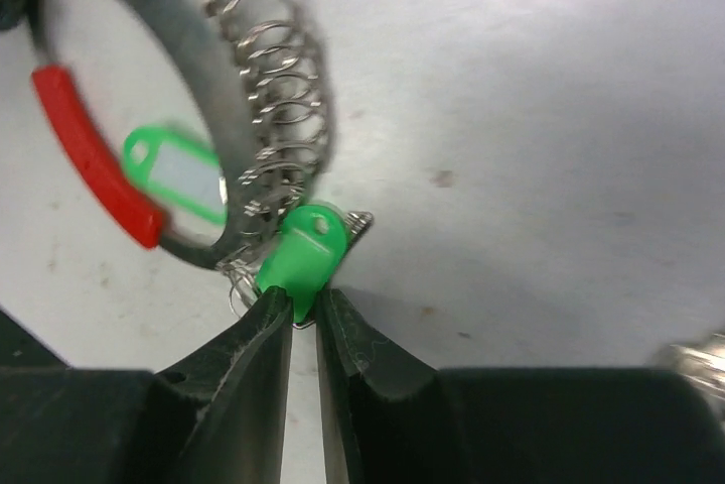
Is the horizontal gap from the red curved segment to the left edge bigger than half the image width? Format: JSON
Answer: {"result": "no"}
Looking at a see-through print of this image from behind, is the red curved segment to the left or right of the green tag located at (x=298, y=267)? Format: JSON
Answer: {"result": "right"}
